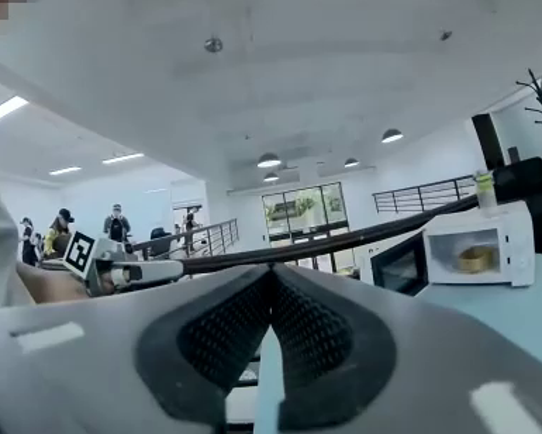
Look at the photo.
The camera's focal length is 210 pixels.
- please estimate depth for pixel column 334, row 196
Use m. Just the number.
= 8.41
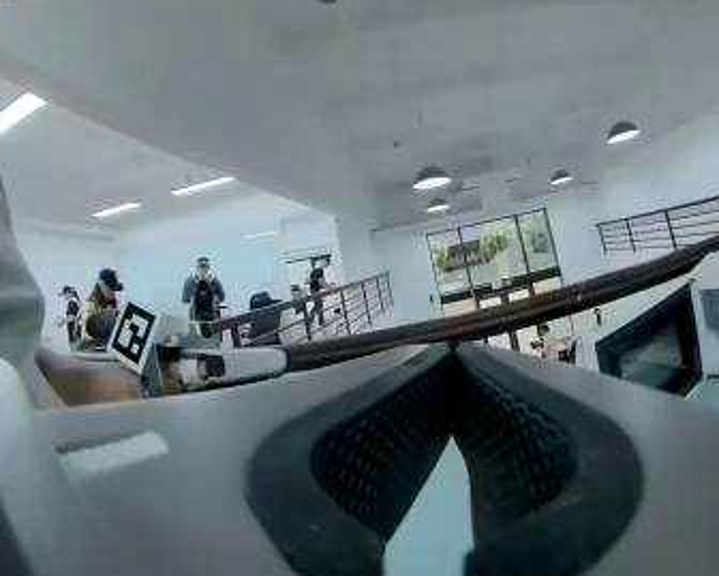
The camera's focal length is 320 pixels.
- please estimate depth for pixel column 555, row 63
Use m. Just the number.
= 3.30
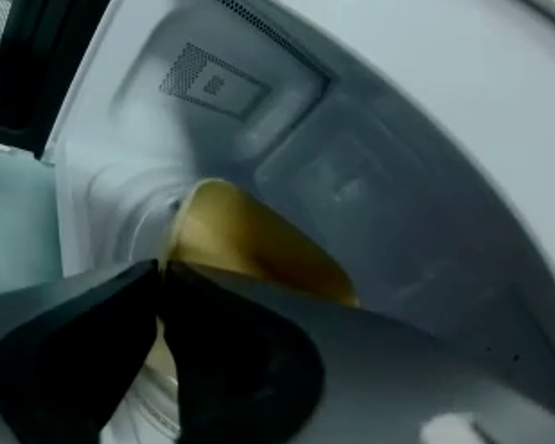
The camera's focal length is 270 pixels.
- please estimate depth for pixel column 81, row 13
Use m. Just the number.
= 0.11
